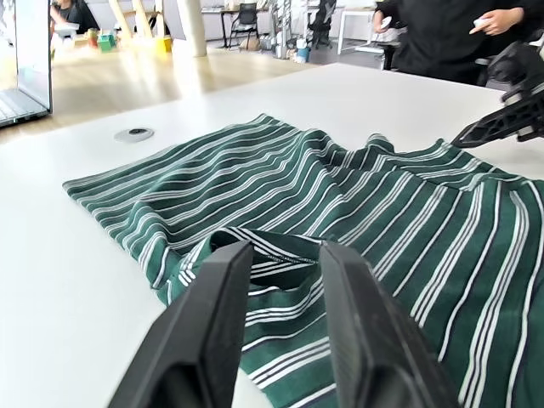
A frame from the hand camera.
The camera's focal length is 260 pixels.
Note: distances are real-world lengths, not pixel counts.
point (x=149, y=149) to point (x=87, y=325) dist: 247 mm
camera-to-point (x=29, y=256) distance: 212 mm
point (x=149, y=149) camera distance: 347 mm
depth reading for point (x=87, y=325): 170 mm
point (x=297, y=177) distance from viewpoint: 285 mm
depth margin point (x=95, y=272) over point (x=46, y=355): 44 mm
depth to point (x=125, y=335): 164 mm
